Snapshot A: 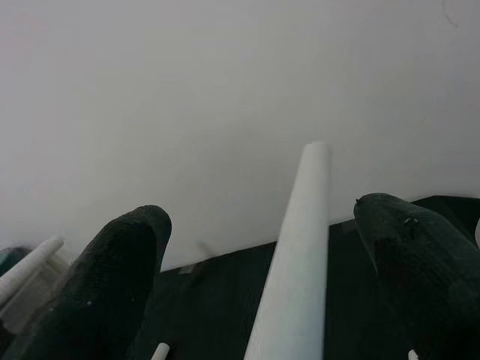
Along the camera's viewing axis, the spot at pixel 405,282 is 0.070 m out.
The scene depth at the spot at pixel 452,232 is 0.068 m.
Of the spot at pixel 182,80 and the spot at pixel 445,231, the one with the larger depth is the spot at pixel 182,80.
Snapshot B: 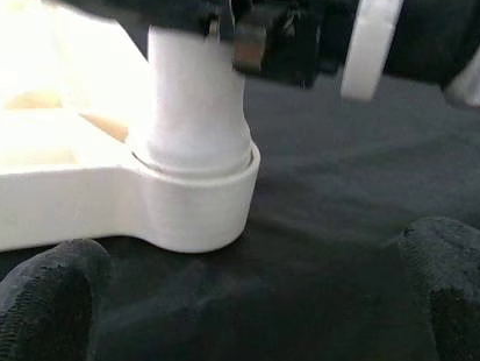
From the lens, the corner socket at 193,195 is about 0.203 m away.
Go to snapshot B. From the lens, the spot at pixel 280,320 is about 0.227 m away.
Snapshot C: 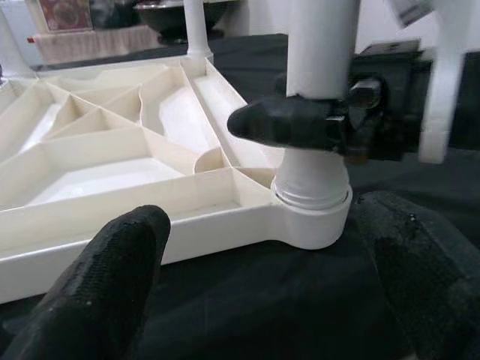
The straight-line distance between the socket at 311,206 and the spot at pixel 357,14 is 0.102 m.
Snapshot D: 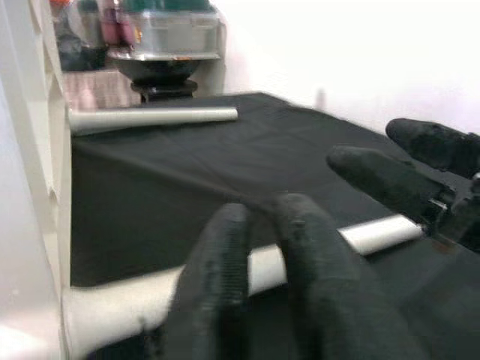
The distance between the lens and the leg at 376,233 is 0.317 m.
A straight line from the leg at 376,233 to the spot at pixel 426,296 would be 0.071 m long.
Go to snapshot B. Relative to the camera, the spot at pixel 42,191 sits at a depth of 0.192 m.
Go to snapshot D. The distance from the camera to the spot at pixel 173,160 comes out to 0.499 m.
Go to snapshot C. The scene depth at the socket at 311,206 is 0.180 m.
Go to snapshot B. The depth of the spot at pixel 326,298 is 0.238 m.
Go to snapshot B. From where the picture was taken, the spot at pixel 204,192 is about 0.202 m away.
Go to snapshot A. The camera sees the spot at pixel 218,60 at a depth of 0.521 m.
